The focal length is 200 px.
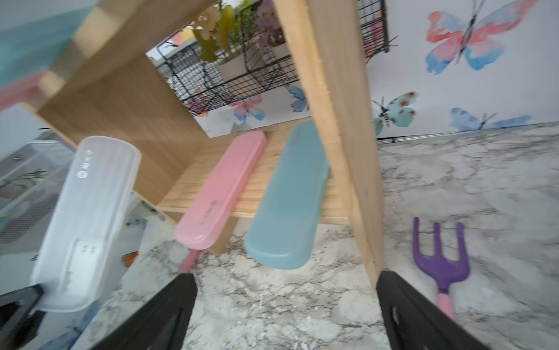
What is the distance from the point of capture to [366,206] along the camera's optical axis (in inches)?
8.50

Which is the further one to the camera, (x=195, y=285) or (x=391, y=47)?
(x=391, y=47)

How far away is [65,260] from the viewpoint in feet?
0.81

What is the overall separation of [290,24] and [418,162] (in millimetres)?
483

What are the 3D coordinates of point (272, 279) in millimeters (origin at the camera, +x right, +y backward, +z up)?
(-18, -421, -211)

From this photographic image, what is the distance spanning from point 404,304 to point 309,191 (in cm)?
14.8

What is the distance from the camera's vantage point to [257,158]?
35.2 cm

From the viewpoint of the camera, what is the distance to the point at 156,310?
0.233 ft

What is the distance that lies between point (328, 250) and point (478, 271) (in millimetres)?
229

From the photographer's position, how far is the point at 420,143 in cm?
49.3

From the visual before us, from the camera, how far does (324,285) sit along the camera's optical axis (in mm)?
370

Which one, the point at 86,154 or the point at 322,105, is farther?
the point at 86,154

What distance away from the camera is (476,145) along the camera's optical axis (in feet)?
1.39

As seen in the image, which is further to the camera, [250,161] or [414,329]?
[250,161]

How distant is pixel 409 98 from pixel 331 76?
18.82 inches

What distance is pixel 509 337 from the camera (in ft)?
0.79

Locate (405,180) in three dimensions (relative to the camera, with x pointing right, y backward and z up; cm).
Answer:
(28.0, -44.2, -1.5)

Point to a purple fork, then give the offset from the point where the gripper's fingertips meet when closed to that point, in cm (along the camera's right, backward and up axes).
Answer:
(442, 260), offset (25.4, -22.0, -7.9)
